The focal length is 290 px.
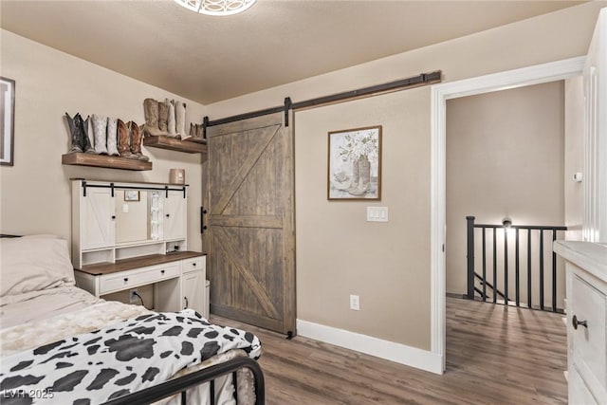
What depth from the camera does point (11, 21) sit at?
6.80 feet

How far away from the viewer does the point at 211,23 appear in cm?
206

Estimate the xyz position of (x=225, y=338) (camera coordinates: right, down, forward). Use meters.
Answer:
(-0.33, 0.57, 1.24)

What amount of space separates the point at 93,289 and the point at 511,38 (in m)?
3.65

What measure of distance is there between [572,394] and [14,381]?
1804 mm

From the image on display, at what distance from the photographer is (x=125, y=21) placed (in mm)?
2051

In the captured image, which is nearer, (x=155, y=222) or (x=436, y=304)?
(x=436, y=304)

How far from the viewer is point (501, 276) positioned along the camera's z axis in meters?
4.82

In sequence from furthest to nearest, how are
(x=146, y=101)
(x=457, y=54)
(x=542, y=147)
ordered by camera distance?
(x=542, y=147) > (x=146, y=101) > (x=457, y=54)

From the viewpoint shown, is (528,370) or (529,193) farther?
(529,193)

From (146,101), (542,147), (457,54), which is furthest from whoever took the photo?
(542,147)

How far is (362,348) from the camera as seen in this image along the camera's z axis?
2.60 metres

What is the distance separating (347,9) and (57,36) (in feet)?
7.21

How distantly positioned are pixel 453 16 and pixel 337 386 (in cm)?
269

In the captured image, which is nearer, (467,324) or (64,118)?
(64,118)

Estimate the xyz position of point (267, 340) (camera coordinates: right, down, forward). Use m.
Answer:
(-0.35, 1.34, 2.87)

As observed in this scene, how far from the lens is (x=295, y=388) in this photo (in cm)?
208

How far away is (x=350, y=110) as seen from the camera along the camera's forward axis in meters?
2.71

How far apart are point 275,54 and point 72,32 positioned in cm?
152

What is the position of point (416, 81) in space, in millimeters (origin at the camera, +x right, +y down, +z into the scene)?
(913, -978, 2371)

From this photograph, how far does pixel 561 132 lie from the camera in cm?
432

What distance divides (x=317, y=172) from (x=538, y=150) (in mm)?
3784

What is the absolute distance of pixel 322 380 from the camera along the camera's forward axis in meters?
2.18
